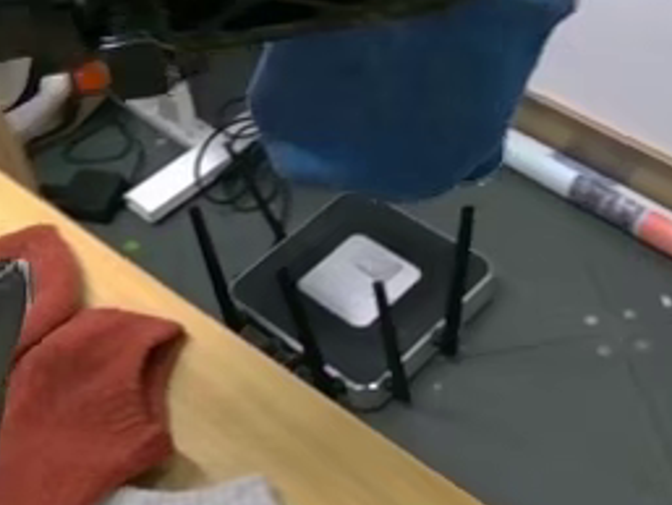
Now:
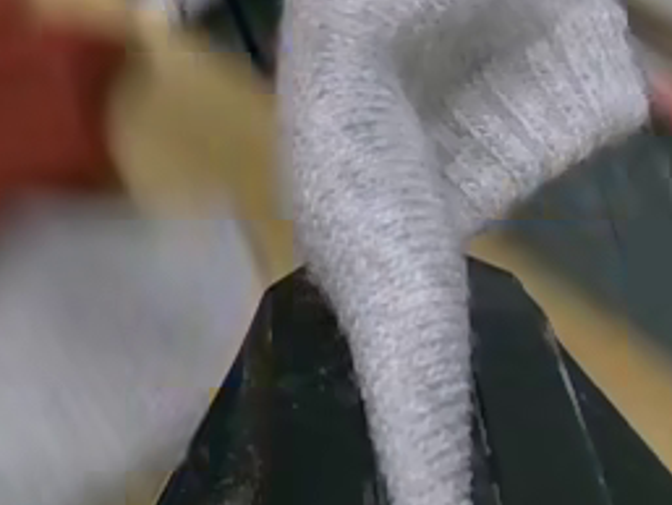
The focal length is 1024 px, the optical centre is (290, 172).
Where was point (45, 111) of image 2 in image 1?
[122, 409]
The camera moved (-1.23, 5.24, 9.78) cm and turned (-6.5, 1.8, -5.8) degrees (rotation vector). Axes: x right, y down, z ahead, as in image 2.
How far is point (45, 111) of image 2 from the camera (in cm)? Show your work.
In image 1: (122, 409)
Lens distortion: small
Corrected for the turn = (122, 409) rotated by (6.5, -1.8, 5.8) degrees = (75, 271)
Disparity in y = 271 - 111 = 160 px
Pixels from centre = 271 - 172 = 99 px
Depth = (focal length * move down - pixels from centre * move ahead) / disparity = (1024 * 5.24 - 99 * 9.78) / 160 = (5365.76 - 968.22) / 160 = 4397.54 / 160 = 27.5 cm
